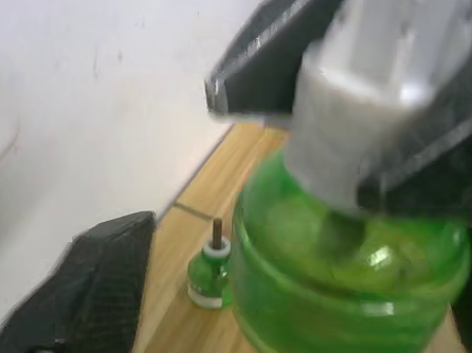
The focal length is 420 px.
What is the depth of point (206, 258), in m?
0.32
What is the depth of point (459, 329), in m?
0.08
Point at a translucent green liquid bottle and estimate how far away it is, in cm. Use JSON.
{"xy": [341, 297], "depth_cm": 7.1}
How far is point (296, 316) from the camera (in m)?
0.07
